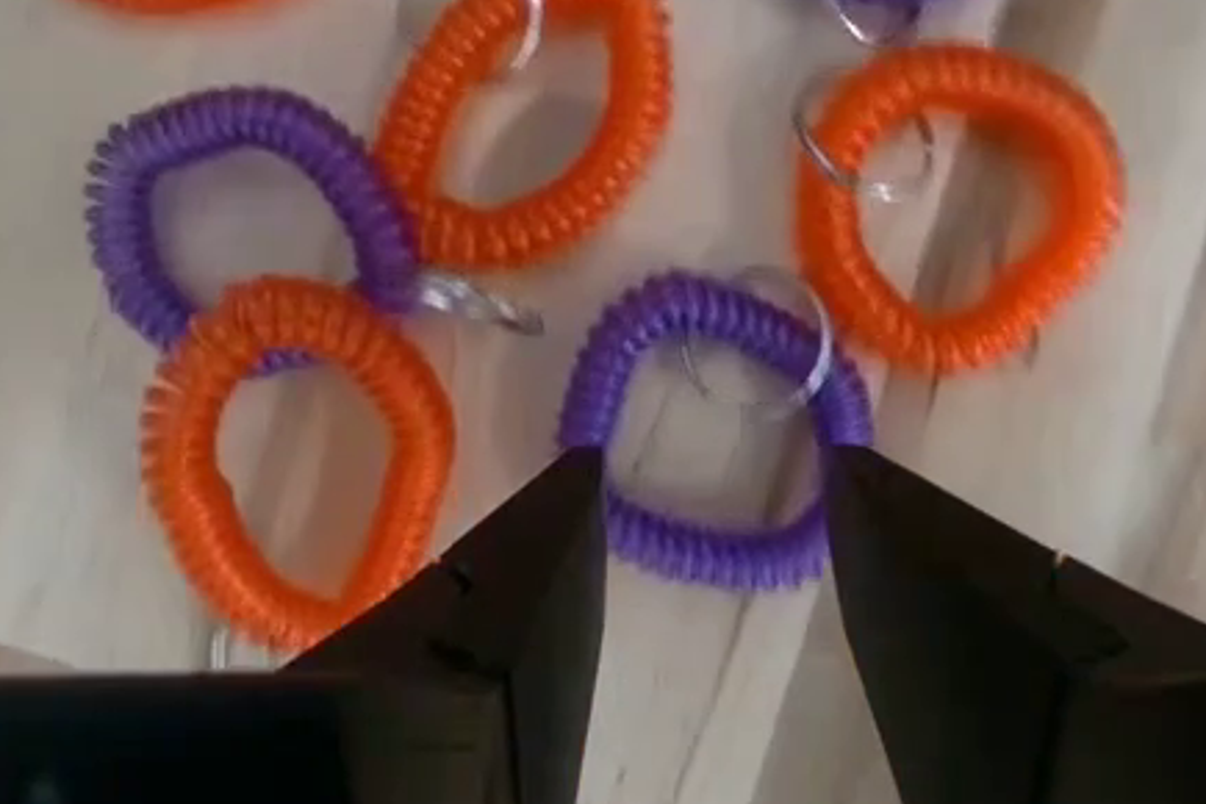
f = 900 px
[request] For someone facing the camera, would it be right to tell them the purple spring keychain located at [680, 306] is on their right compared to the orange keychain located at [966, 79]?
[reply] yes
[request] Would shifting the purple spring keychain located at [680, 306] a little to the left in the picture bring it closer to the orange keychain located at [966, 79] there?
[reply] no
[request] If this photo were flipped upside down, would the purple spring keychain located at [680, 306] appear above the orange keychain located at [966, 79]?
[reply] yes
